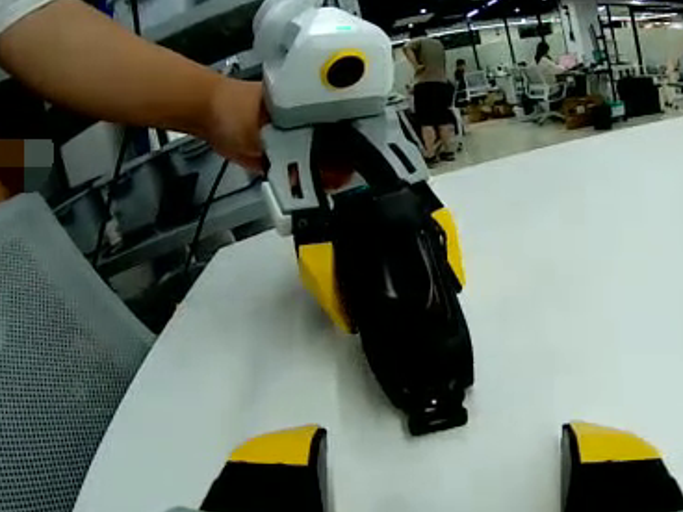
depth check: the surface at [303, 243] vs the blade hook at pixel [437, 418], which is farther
The surface at [303, 243]

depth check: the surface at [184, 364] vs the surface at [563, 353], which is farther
The surface at [184, 364]

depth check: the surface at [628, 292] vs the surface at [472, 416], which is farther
The surface at [628, 292]

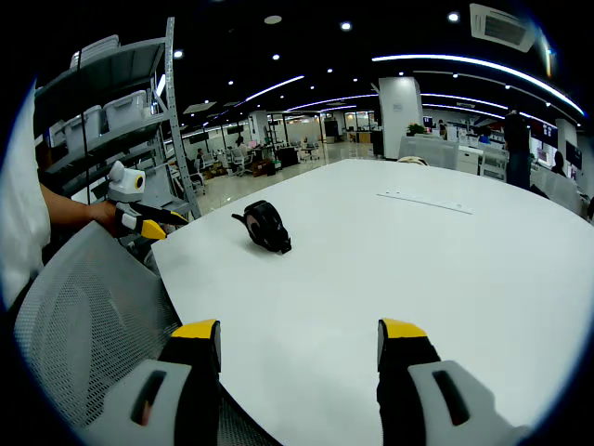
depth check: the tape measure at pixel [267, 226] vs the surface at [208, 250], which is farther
The surface at [208, 250]

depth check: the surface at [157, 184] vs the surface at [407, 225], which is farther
The surface at [157, 184]

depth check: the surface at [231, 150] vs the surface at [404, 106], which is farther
The surface at [231, 150]

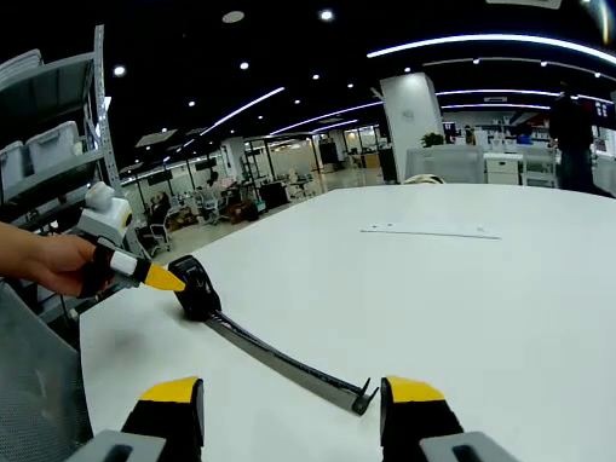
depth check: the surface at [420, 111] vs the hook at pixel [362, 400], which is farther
The surface at [420, 111]

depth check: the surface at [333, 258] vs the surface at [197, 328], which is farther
The surface at [333, 258]

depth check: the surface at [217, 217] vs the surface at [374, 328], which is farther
The surface at [217, 217]

